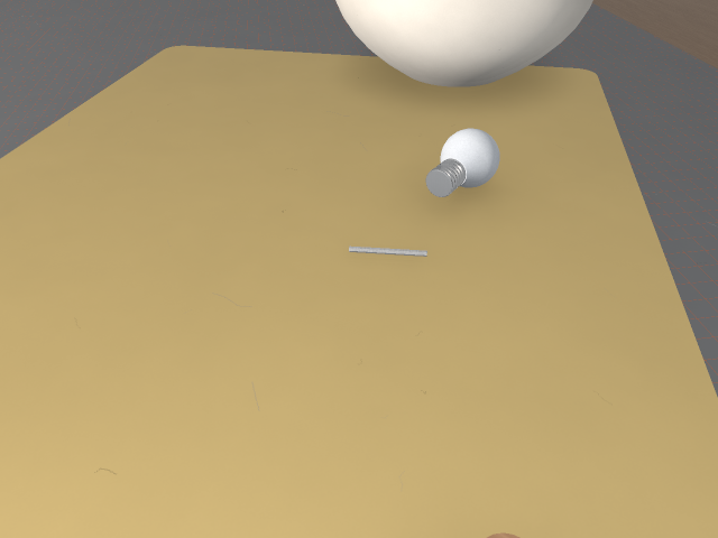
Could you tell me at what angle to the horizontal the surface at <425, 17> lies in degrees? 77°
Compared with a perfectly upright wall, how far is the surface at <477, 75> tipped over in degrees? 52°
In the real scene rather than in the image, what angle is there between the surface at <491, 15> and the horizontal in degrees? 80°
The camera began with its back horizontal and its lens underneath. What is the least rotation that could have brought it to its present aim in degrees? 53°
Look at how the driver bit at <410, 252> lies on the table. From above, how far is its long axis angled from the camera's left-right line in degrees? 6°
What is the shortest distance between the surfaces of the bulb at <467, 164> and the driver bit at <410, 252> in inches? 1.6 inches
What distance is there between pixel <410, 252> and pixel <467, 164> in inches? 2.7 inches
